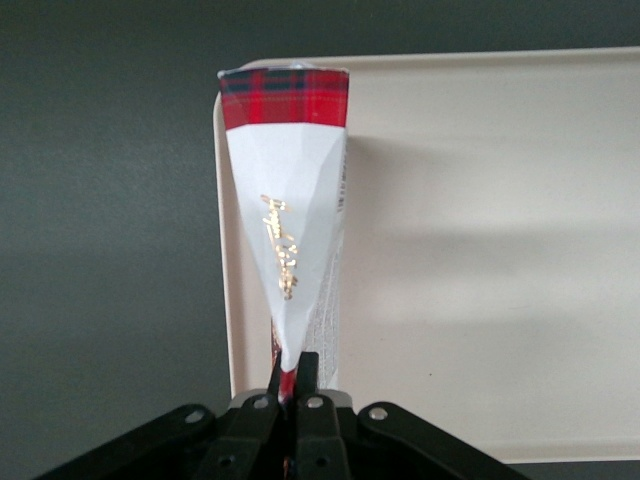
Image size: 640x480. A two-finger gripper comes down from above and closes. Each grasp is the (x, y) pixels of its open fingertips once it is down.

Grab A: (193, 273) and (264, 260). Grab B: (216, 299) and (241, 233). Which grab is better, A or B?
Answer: A

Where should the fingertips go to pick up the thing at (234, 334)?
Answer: [[197, 274], [260, 262]]

